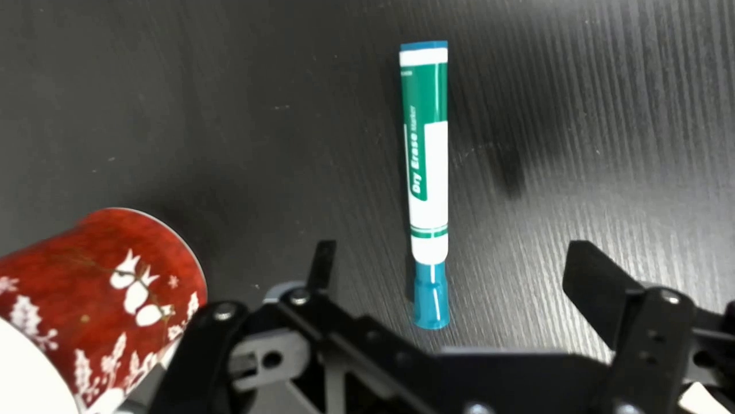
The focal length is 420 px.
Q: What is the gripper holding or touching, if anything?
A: The gripper's jaws are open and it isn't holding anything.
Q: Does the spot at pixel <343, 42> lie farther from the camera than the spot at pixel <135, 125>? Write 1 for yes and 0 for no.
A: 0
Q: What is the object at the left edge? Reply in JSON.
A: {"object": "red cup-like item with a white plant pattern"}
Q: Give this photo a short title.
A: Dry erase marker on a dark table
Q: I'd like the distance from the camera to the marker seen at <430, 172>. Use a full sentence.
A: The camera's distance to the marker seen at <430, 172> comes out to 18.3 centimeters.
